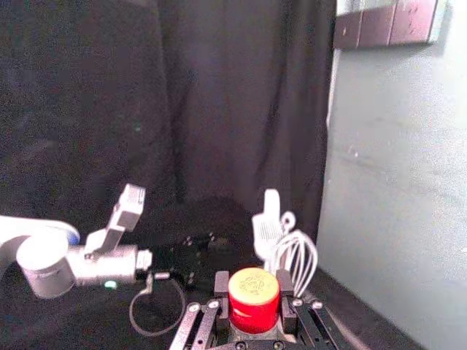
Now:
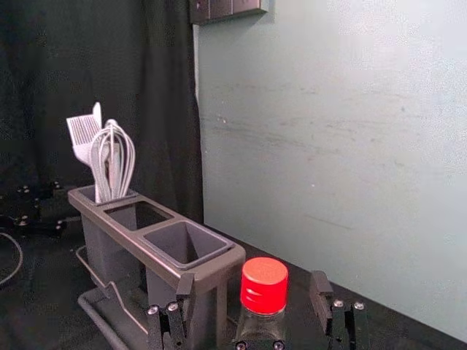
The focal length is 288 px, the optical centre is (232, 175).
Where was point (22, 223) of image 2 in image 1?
[190, 281]
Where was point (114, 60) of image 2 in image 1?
[251, 88]
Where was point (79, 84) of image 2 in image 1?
[217, 112]
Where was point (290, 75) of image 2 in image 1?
[455, 120]
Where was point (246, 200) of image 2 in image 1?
[371, 241]
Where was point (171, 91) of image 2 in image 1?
[301, 118]
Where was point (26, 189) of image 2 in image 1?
[189, 241]
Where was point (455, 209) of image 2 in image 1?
out of view
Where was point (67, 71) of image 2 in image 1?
[209, 100]
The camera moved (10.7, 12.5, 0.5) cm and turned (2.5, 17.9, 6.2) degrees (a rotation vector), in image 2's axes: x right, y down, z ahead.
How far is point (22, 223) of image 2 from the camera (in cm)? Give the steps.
In image 1: (190, 281)
Lens distortion: small
With the camera's turn undone = (190, 281) rotated by (-2.5, -17.9, -6.2) degrees = (103, 316)
Shift in y = 316 - 223 = 93 px
Pixels from centre = 316 - 175 = 141 px
Depth = (focal length · move down - pixels from centre · move ahead) / shift = (288 · 12.5 - 141 · 0.5) / 93 = (3600 - 70.5) / 93 = 3529.5 / 93 = 38.0 cm
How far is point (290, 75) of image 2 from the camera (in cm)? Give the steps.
In image 1: (455, 120)
Lens distortion: small
With the camera's turn undone = (455, 120) rotated by (-2.5, -17.9, -6.2) degrees = (330, 125)
Shift in y = 125 - 75 = 50 px
Pixels from centre = 125 - 175 = -50 px
Depth = (focal length · move down - pixels from centre · move ahead) / shift = (288 · 12.5 - (-50) · 0.5) / 50 = (3600 - (-25)) / 50 = 3625 / 50 = 72.5 cm
